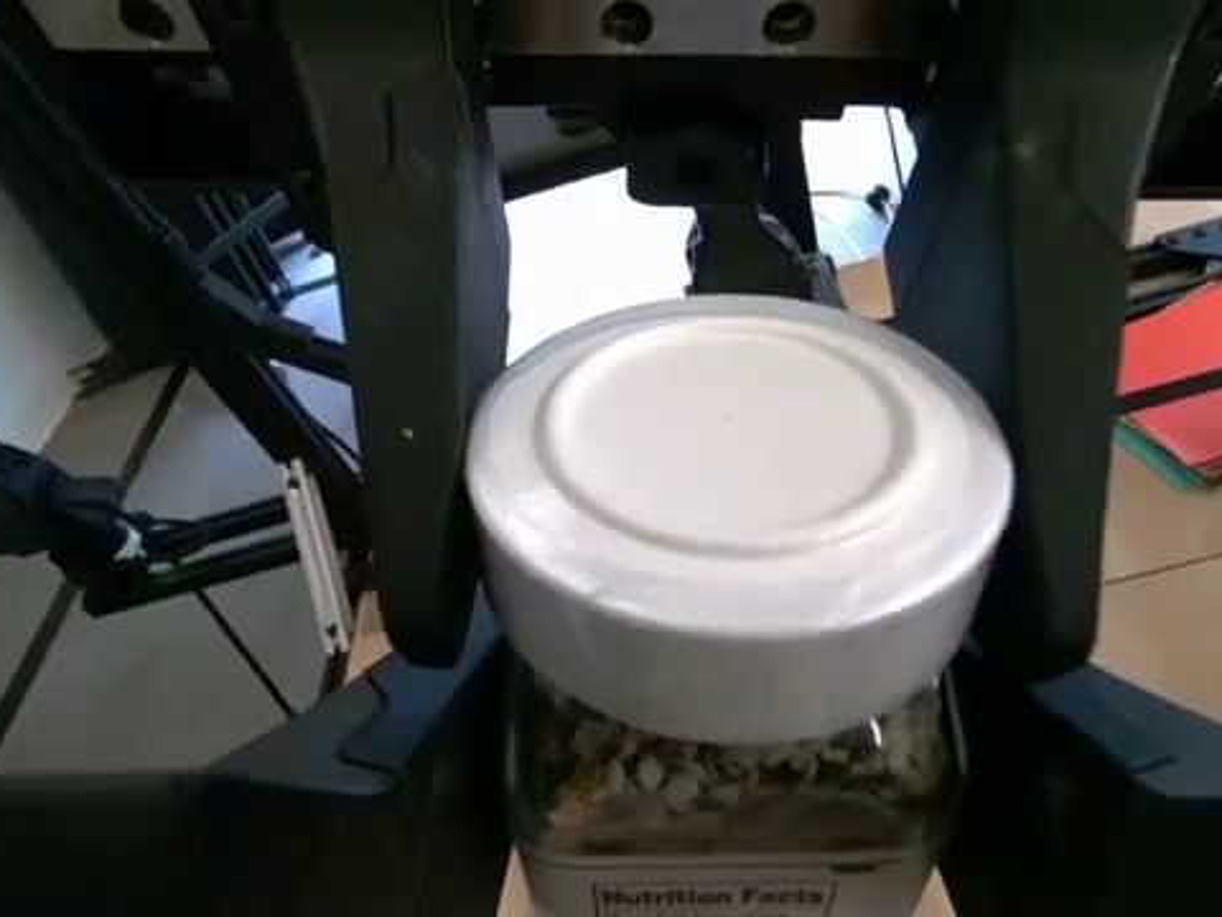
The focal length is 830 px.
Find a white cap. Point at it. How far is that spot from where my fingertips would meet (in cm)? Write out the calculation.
Where the fingertips would meet: pixel (710, 603), depth ≈ 10.9 cm
White cap: pixel (744, 467), depth ≈ 6.6 cm
Ahead = object depth − fingertip depth = 6.6 − 10.9 = -4.3 cm
Right of the fingertips ≈ -0.1 cm
Down from the fingertips ≈ -1.8 cm
Straight-line distance = √(ahead² + right² + down²) = √((-4.3)² + (-0.1)² + (-1.8)²) = 4.7 cm
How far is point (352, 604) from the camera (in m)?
0.669
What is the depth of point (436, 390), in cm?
6.9
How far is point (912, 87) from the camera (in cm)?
11.3
